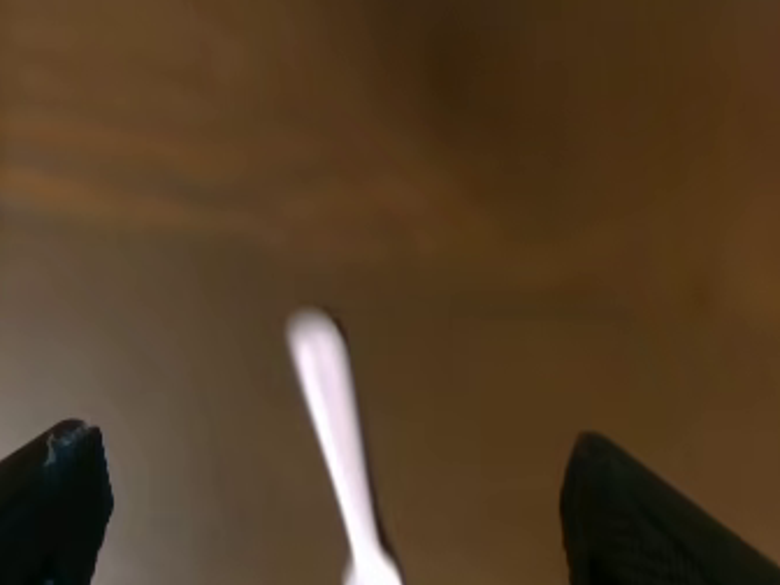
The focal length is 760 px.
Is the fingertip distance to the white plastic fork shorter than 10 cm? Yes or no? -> No.
